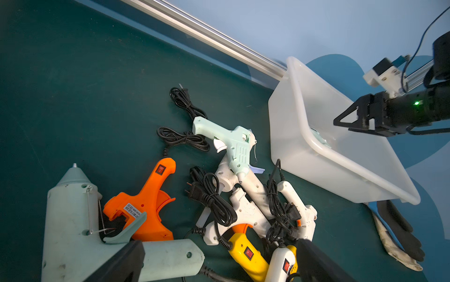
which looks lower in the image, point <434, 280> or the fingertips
point <434, 280>

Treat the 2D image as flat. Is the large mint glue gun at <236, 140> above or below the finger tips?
above

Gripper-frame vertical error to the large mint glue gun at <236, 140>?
down 2.3 cm

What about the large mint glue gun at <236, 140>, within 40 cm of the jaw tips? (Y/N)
Y

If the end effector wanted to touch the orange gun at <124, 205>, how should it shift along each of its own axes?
left 11.8 cm, down 5.4 cm, forward 7.8 cm

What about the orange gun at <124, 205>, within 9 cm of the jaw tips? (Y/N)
N

